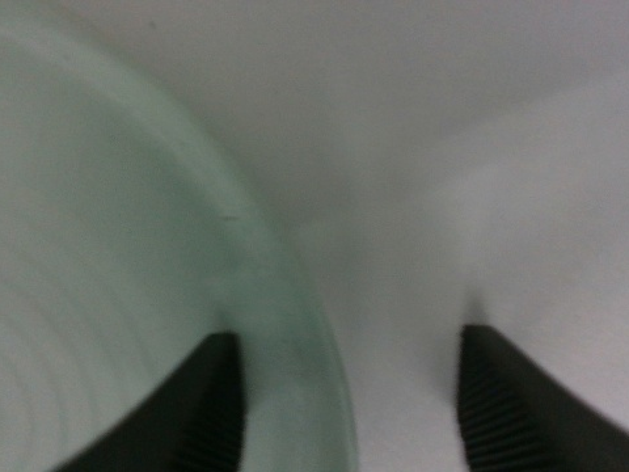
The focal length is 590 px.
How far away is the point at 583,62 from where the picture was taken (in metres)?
0.104

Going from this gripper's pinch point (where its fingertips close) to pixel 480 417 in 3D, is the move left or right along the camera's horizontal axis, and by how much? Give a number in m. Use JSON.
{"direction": "right", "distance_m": 0.020}

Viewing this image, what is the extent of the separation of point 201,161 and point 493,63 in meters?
0.056

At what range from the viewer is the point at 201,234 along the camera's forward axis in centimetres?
11.3

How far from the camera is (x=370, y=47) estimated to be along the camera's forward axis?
0.106 meters

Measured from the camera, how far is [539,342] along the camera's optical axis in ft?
0.378

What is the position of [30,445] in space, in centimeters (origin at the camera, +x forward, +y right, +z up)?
(12.6, -6.0, -4.4)

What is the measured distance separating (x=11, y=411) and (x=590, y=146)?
0.126 metres

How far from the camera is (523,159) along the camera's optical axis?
0.355 ft

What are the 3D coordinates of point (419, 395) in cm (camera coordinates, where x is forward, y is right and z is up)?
(12.0, 2.1, -3.2)

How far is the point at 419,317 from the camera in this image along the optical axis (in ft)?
0.381

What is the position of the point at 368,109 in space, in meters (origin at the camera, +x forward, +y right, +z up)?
(0.108, 0.010, 0.023)

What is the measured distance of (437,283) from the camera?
0.375 ft

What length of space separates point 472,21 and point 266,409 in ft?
0.275

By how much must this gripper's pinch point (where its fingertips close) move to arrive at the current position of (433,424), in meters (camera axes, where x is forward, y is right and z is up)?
(0.002, 0.015, -0.006)

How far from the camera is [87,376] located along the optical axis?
0.121 metres

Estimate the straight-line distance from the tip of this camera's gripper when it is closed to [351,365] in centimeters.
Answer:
0.7

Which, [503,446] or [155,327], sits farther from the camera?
[155,327]

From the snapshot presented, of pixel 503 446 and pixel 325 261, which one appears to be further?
pixel 325 261

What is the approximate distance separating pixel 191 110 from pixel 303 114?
20 millimetres

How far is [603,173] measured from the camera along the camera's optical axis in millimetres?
108

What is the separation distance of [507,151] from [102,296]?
0.269 ft
